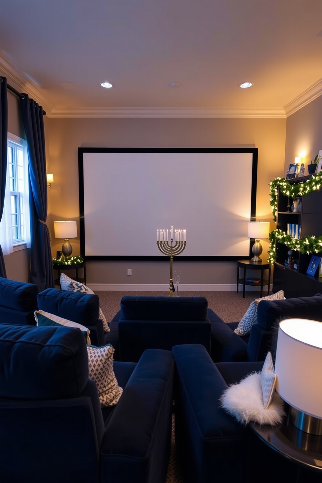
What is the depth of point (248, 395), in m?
1.158
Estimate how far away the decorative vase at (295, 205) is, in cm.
451.6
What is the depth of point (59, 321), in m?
1.510
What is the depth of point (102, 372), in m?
1.360
